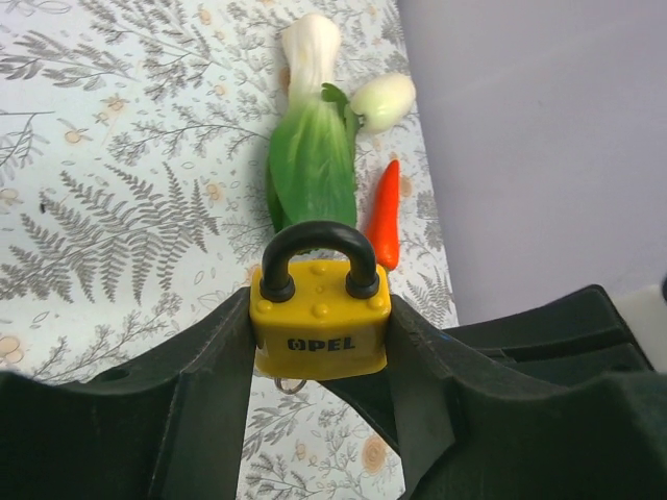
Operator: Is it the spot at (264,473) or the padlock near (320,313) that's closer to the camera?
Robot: That's the padlock near (320,313).
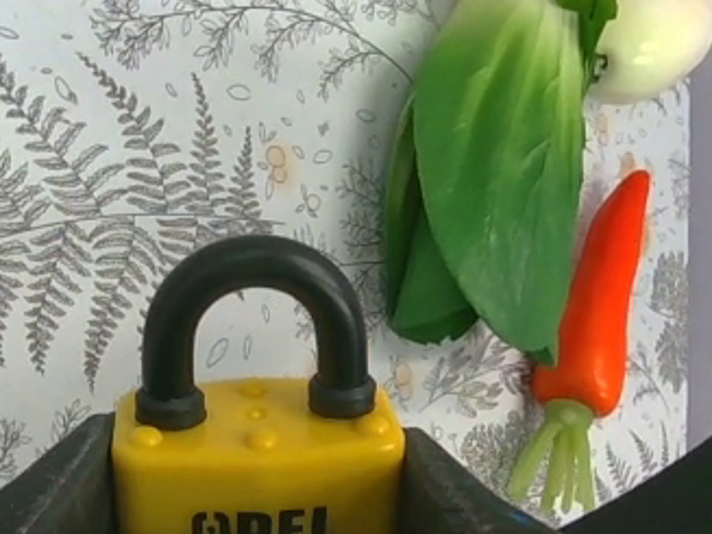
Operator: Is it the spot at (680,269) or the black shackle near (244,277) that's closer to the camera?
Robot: That's the black shackle near (244,277).
